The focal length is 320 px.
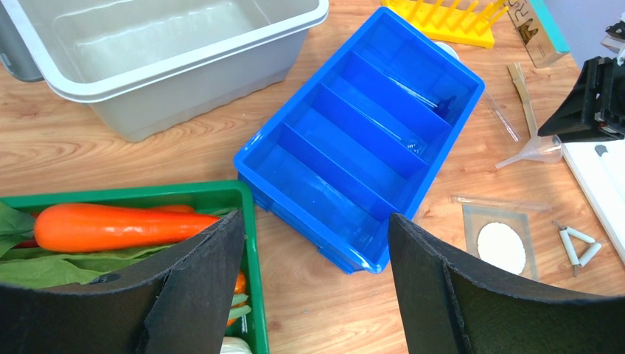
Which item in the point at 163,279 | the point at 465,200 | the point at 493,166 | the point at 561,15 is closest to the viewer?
the point at 163,279

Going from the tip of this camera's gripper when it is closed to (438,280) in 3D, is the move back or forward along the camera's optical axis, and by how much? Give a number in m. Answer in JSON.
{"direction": "back", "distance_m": 0.061}

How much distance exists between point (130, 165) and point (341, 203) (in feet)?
0.891

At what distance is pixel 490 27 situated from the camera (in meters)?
0.666

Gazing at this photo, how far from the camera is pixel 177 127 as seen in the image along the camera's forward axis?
42.0cm

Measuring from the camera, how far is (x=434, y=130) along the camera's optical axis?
1.568ft

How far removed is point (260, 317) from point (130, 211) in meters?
0.163

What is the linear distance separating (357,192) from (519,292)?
34.8 cm

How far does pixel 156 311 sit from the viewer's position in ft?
0.219

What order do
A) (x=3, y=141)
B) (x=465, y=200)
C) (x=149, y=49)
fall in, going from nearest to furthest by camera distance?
1. (x=3, y=141)
2. (x=149, y=49)
3. (x=465, y=200)

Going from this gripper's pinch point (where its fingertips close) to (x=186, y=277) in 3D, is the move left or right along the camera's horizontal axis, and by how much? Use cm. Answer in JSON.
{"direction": "left", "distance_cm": 3.3}

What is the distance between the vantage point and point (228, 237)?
12.1 centimetres

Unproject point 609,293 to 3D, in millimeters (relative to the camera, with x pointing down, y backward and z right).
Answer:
(183, -506, 467)

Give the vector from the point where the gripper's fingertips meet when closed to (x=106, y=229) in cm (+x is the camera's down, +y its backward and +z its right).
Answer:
(2.8, -13.8, -19.2)

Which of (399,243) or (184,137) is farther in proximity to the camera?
(184,137)

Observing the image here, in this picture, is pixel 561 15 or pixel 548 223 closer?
pixel 548 223

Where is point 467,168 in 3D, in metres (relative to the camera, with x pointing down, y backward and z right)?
(-0.019, -0.520, 0.245)

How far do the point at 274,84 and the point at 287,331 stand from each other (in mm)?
341

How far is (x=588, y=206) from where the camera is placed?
56.1 centimetres

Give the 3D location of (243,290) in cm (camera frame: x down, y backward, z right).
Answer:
(11.2, -32.3, -7.6)

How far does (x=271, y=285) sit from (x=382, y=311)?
0.146 m

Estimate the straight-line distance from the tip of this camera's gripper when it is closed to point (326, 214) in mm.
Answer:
277

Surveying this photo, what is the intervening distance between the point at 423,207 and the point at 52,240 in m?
0.436

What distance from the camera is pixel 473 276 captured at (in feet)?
0.256

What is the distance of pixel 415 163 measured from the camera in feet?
1.419

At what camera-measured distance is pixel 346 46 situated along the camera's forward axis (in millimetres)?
429

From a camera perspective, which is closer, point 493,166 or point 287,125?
point 287,125
